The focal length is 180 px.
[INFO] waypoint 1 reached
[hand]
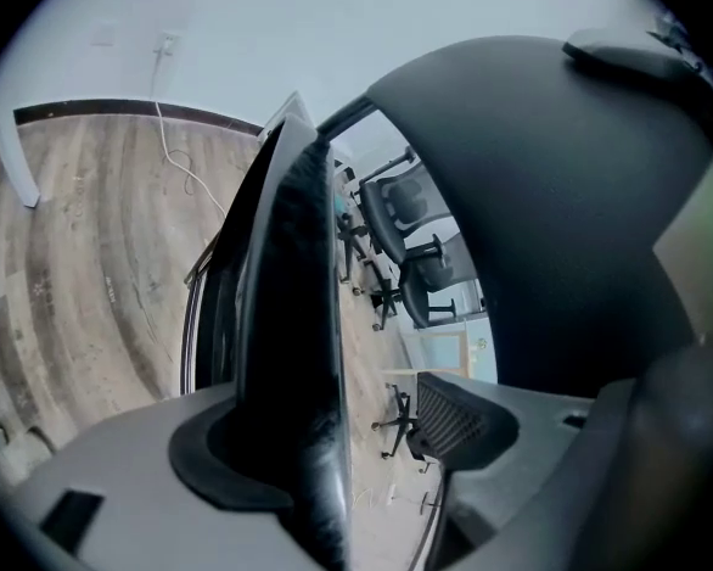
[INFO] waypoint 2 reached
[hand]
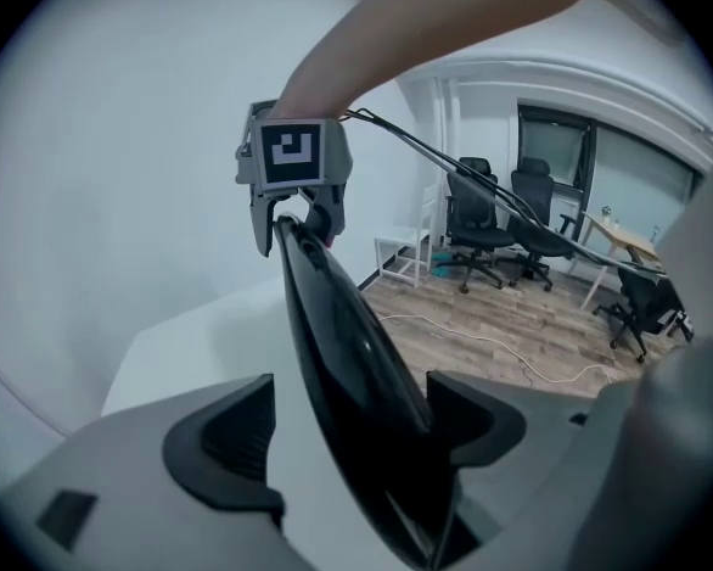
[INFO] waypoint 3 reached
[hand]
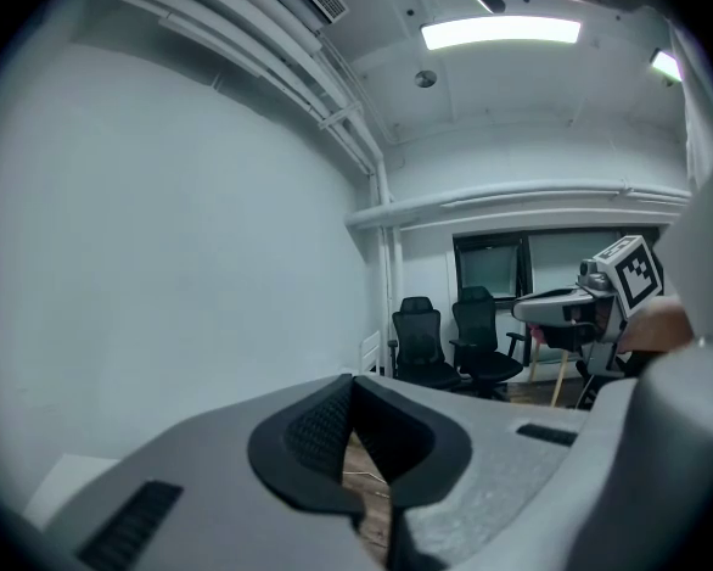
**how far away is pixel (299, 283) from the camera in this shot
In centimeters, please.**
140.1 cm

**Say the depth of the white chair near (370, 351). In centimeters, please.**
141.0 cm

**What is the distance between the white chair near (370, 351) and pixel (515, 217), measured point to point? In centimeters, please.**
229.7 cm

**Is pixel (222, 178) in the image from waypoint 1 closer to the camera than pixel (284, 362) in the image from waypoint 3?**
yes

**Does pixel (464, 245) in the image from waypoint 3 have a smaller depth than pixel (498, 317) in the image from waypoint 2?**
no

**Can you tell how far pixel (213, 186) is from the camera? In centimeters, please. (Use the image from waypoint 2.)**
58.1 cm

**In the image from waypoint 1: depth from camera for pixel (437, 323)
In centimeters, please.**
209.3 cm

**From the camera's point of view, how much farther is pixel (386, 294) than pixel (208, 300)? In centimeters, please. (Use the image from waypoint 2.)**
91.5 cm

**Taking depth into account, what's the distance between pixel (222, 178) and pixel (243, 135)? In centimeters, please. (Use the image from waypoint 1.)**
41.3 cm

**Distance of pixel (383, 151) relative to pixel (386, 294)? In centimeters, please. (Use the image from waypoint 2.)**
127.4 cm

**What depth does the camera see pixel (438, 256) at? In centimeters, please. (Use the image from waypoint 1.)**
112.1 cm

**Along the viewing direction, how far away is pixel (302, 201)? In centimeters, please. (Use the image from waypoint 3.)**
148.5 cm

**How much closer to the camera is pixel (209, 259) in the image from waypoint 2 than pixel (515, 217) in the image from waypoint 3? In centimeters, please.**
109.3 cm

